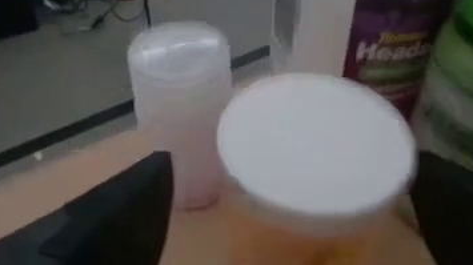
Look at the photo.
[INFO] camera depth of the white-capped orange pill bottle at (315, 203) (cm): 8.6
